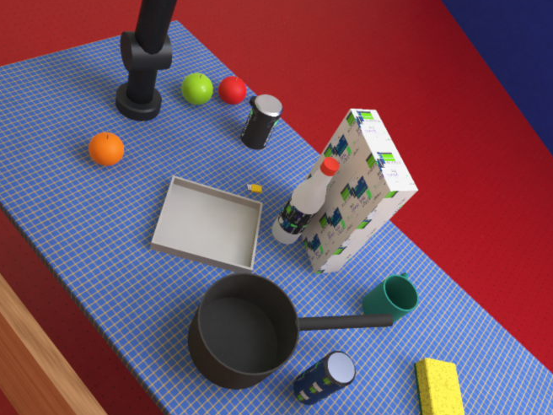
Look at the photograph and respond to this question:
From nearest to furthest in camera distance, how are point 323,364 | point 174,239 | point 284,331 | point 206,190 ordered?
point 323,364
point 284,331
point 174,239
point 206,190

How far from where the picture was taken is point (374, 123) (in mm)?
802

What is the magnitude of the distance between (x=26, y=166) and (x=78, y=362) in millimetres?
684

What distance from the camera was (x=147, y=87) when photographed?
0.957 m

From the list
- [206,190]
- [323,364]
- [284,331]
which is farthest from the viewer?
[206,190]

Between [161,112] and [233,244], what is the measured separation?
0.371m

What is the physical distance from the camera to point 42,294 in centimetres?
135.0

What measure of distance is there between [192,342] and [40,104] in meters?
0.603

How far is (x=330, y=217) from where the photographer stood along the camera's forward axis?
873mm

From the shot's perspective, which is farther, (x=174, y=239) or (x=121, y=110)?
(x=121, y=110)

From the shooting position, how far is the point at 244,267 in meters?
0.859

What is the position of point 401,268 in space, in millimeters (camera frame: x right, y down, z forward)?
(281, 137, 1028)

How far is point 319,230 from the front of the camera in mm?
911

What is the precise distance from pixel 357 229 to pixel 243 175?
1.073 ft

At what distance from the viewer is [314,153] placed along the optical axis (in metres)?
1.145

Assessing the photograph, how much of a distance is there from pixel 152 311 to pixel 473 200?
200.1cm

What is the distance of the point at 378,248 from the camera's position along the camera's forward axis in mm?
1038

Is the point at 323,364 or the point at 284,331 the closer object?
the point at 323,364

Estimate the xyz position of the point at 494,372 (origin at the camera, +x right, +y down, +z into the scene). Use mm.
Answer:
(452, 342, 954)

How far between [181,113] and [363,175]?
0.501 meters

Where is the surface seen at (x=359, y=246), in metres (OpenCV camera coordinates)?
(0.160, 0.075, 0.876)

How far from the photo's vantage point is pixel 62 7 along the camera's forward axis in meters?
2.107
